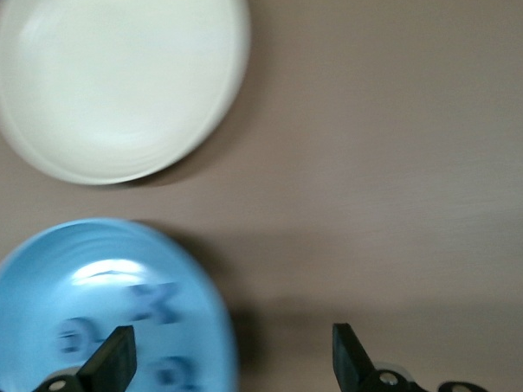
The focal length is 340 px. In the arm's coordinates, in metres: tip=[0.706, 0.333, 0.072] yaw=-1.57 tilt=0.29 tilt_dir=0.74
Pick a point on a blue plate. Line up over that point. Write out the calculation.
Blue plate: pixel (30, 283)
Where the gripper would land: (259, 302)
Gap right in the image ≈ -0.170 m
Gap up in the image ≈ 0.013 m
Image right, in the arm's axes = (cos(yaw), sin(yaw)) = (cos(-1.57), sin(-1.57)) = (0.001, -1.000)
Image up, in the arm's axes = (-sin(yaw), cos(yaw)) = (1.000, 0.001)
Move = gap right · image right + gap up · image up = -0.170 · (0.001, -1.000) + 0.013 · (1.000, 0.001) = (0.013, 0.170) m
Target = tip + move = (0.706, 0.333) + (0.013, 0.170) = (0.719, 0.503) m
Distance to move = √(0.013² + 0.170²) = 0.170 m
Lined up already (within 0.02 m)? 0.170 ≥ 0.02, so no
